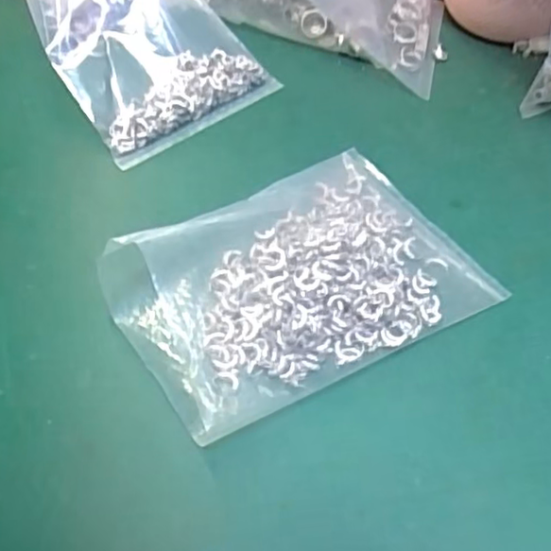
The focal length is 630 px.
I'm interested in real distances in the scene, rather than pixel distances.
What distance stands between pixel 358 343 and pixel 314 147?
6.65 inches

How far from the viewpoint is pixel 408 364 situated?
33.2cm

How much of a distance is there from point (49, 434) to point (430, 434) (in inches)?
7.35

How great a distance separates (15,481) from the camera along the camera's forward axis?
0.29m

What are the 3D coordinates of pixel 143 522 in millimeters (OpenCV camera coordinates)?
(-59, 111, 279)

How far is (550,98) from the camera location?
0.47 m

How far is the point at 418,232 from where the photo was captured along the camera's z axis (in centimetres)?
38.9

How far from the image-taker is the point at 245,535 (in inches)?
10.85

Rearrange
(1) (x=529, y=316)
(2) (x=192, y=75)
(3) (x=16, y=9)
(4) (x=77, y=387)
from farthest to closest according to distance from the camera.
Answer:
(3) (x=16, y=9) → (2) (x=192, y=75) → (1) (x=529, y=316) → (4) (x=77, y=387)

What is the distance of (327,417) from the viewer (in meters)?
0.31

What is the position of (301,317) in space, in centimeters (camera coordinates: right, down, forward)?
(1.3, 2.2, 32.1)

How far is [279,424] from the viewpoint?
1.013 ft

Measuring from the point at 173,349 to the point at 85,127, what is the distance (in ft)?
0.63

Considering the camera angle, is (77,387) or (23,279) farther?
(23,279)

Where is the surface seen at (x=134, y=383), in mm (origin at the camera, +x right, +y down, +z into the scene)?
(-72, 56, 324)

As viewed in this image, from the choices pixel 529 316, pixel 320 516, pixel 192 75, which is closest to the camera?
pixel 320 516

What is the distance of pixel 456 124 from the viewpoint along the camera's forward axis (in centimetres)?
46.1

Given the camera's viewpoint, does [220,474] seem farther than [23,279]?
No

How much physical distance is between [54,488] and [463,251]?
26.2cm

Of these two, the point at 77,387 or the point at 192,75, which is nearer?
the point at 77,387

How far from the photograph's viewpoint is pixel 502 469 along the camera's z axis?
300mm

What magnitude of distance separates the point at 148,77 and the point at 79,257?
14.7 cm

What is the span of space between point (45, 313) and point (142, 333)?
55 millimetres
